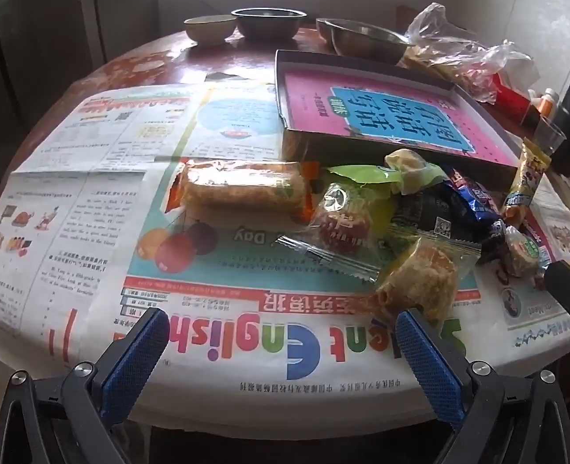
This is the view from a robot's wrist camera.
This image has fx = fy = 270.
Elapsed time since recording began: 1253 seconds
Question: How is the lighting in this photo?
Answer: The light is soft and somewhat dim, with a brighter, hazy area toward the upper right.

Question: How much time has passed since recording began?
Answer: 1253 seconds

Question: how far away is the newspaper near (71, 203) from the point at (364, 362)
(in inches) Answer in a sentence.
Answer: The newspaper near (71, 203) lies at a distance from the point at (364, 362) of about 9.8 inches.

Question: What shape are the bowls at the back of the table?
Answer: The bowls are round.

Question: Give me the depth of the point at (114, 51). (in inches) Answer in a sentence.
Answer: From where the picture was taken, the point at (114, 51) is about 26.6 inches away.

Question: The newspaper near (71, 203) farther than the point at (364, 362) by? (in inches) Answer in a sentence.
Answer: Relative to the camera, the newspaper near (71, 203) is deeper than the point at (364, 362) by 2.0 inches.

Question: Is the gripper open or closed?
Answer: The gripper is open, with its two fingers spread wide apart.

